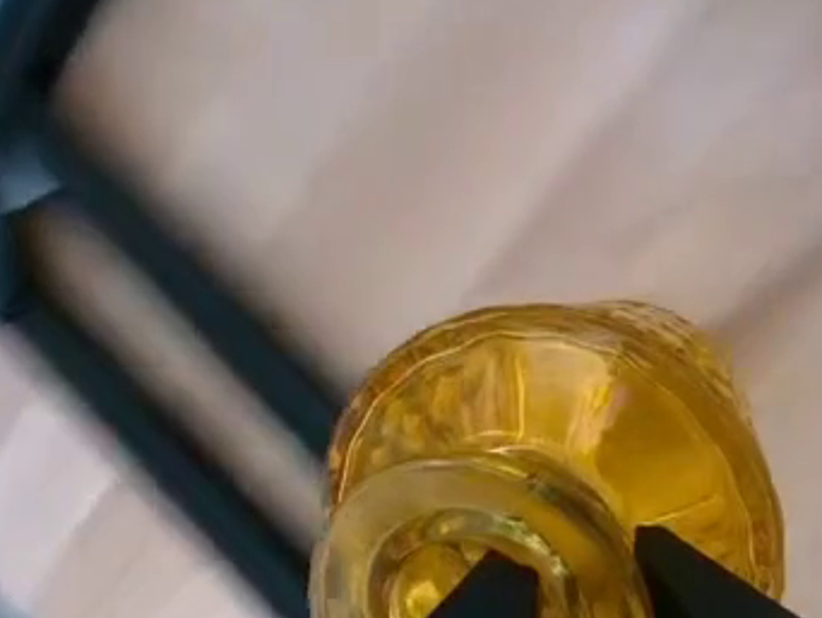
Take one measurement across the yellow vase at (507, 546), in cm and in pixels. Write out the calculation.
Physical size ≈ 6.7 cm
Edge pixels: (316, 552), (780, 538)
Apparent size = √((780 - 316)² + (552 - 538)²) = 464 px
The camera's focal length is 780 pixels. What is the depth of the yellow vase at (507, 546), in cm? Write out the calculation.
Depth = focal length · physical size / apparent size = 780 · 6.7 / 464 = 11.3 cm
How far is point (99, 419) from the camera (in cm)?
29.2
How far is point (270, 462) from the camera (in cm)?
28.0
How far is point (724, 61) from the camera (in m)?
0.211
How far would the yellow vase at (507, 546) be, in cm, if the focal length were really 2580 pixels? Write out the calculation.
Depth = focal length · physical size / apparent size = 2580 · 6.7 / 464 = 37.3 cm
